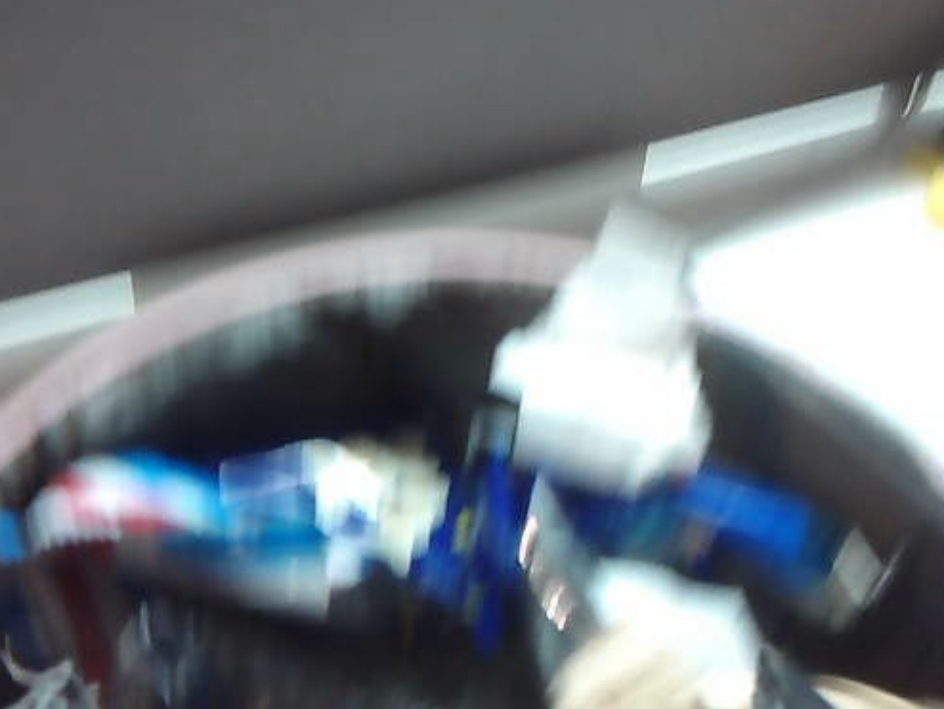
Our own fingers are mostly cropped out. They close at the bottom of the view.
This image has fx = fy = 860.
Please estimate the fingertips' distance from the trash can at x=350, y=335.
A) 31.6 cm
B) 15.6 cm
B
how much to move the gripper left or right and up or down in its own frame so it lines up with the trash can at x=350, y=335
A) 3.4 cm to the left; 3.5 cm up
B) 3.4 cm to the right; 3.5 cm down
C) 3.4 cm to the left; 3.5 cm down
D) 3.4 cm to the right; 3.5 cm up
C
